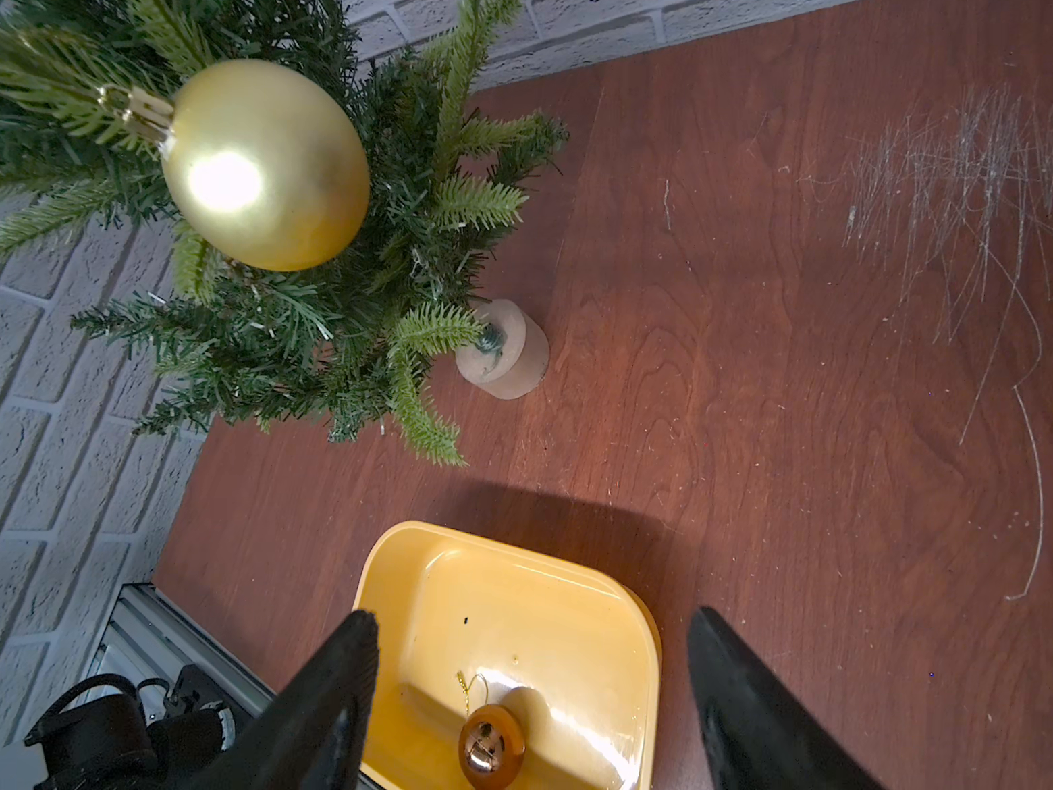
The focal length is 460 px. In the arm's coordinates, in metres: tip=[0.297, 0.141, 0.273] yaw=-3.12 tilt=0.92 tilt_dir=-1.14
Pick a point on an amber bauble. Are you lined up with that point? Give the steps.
Amber bauble: at (491, 744)
Going straight down, the gripper lands at: (712, 585)
Error right in the image: about -0.152 m
Error up in the image: about -0.100 m
Image right, in the arm's axes = (cos(yaw), sin(yaw)) = (cos(-3.12), sin(-3.12)) = (-1.000, -0.022)
Image up, in the arm's axes = (-sin(yaw), cos(yaw)) = (0.022, -1.000)
Move = error right * image right + error up * image up = -0.152 * (-1.000, -0.022) + (-0.100) * (0.022, -1.000) = (0.150, 0.103) m
Goal = tip + move = (0.297, 0.141) + (0.150, 0.103) = (0.447, 0.244) m
Distance to move = sqrt(0.150^2 + 0.103^2) = 0.182 m
Lined up (within 0.02 m)? 0.182 >= 0.02, so no
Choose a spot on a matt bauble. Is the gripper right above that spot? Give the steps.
Matt bauble: at (261, 166)
Going straight down, the gripper lands at: (712, 585)
Error right in the image: about -0.064 m
Error up in the image: about 0.107 m
Image right, in the arm's axes = (cos(yaw), sin(yaw)) = (cos(-3.12), sin(-3.12)) = (-1.000, -0.022)
Image up, in the arm's axes = (-sin(yaw), cos(yaw)) = (0.022, -1.000)
Move = error right * image right + error up * image up = -0.064 * (-1.000, -0.022) + 0.107 * (0.022, -1.000) = (0.066, -0.106) m
Goal = tip + move = (0.297, 0.141) + (0.066, -0.106) = (0.363, 0.035) m
Distance to move = sqrt(0.066^2 + (-0.106)^2) = 0.125 m
Lined up (within 0.02 m)? 0.125 >= 0.02, so no
